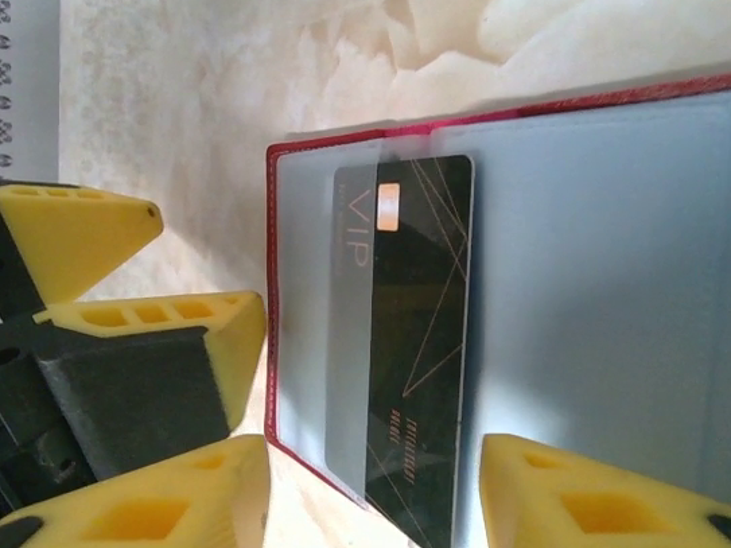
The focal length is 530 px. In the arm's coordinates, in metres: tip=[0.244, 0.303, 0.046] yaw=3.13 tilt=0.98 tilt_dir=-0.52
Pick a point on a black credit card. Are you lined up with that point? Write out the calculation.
Black credit card: at (419, 335)
Spot straight below the gripper: (497, 420)
Error right in the image: about -0.021 m
Error up in the image: about 0.017 m
Image right, in the arm's axes = (cos(yaw), sin(yaw)) = (cos(3.13), sin(3.13)) = (-1.000, 0.012)
Image up, in the arm's axes = (-sin(yaw), cos(yaw)) = (-0.012, -1.000)
Move = error right * image right + error up * image up = -0.021 * (-1.000, 0.012) + 0.017 * (-0.012, -1.000) = (0.021, -0.017) m
Target = tip + move = (0.244, 0.303) + (0.021, -0.017) = (0.265, 0.286) m
Length of the move = sqrt(0.021^2 + (-0.017)^2) = 0.027 m
Lined up (within 0.02 m)? 0.027 >= 0.02, so no
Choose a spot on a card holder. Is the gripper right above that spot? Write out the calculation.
Card holder: at (614, 282)
Spot straight below the gripper: (497, 420)
Error right in the image: about 0.026 m
Error up in the image: about 0.031 m
Image right, in the arm's axes = (cos(yaw), sin(yaw)) = (cos(3.13), sin(3.13)) = (-1.000, 0.012)
Image up, in the arm's axes = (-sin(yaw), cos(yaw)) = (-0.012, -1.000)
Move = error right * image right + error up * image up = 0.026 * (-1.000, 0.012) + 0.031 * (-0.012, -1.000) = (-0.026, -0.031) m
Target = tip + move = (0.244, 0.303) + (-0.026, -0.031) = (0.218, 0.272) m
Length of the move = sqrt((-0.026)^2 + (-0.031)^2) = 0.040 m
Lined up (within 0.02 m)? 0.040 >= 0.02, so no
